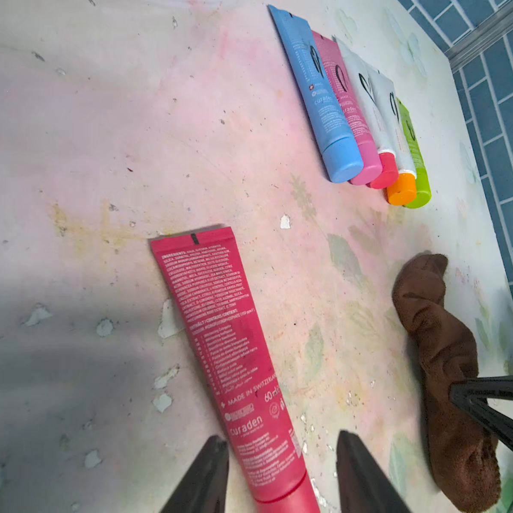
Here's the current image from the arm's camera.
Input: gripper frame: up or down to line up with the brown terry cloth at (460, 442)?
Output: down
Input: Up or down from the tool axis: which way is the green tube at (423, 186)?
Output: up
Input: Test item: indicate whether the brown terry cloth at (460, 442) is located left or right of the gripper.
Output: right
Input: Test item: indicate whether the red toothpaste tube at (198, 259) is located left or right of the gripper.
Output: left
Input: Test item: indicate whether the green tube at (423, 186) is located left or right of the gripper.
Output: right
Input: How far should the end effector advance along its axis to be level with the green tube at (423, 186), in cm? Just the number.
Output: 24.8
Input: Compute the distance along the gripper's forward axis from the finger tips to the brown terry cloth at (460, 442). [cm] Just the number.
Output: 8.3
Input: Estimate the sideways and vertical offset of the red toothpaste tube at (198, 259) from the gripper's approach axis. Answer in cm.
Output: 4.3 left, then 2.7 up
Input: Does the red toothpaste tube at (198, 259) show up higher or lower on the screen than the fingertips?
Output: higher
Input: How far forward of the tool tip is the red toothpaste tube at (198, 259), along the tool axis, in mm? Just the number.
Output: 73
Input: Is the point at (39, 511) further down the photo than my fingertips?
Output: yes
